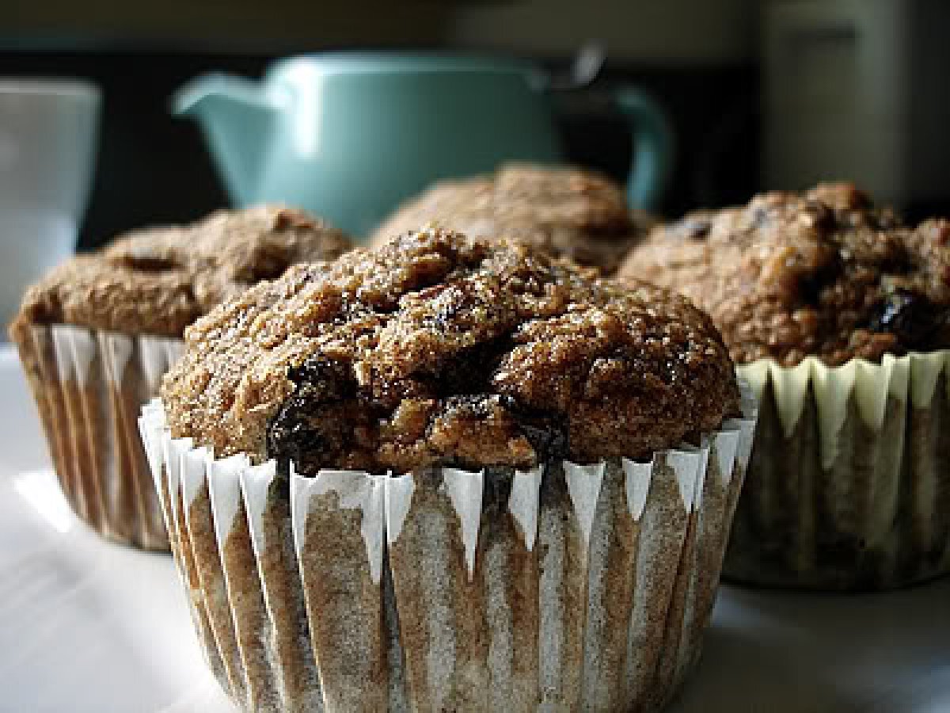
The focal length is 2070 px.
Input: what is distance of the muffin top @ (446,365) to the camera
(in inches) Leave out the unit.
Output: 11.2
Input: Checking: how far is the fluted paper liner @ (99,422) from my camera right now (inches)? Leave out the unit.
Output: 14.0
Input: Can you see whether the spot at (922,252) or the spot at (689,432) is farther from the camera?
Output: spot at (922,252)
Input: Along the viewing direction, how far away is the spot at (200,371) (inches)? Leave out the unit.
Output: 11.6
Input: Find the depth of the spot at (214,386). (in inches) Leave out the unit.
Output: 11.5
